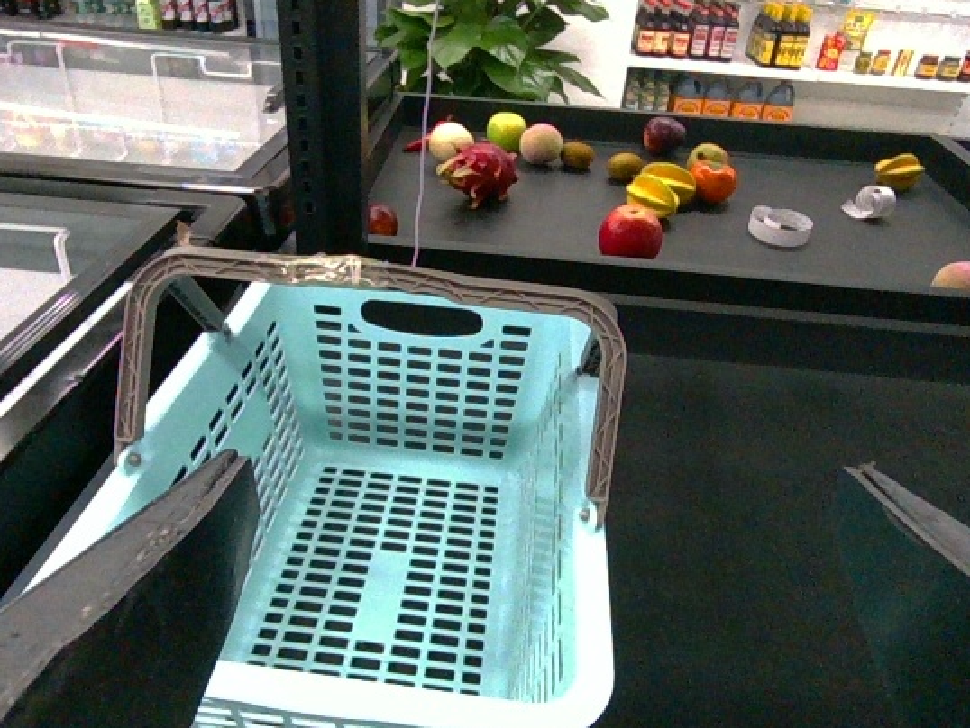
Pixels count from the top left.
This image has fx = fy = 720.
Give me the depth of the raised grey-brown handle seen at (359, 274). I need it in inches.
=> about 15.7 inches
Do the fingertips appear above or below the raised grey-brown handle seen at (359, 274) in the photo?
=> below
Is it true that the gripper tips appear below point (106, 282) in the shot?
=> yes
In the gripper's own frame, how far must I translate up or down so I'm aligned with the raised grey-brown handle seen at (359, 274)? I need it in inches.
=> down 3.8 inches
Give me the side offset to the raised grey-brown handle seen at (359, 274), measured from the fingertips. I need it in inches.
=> left 2.9 inches
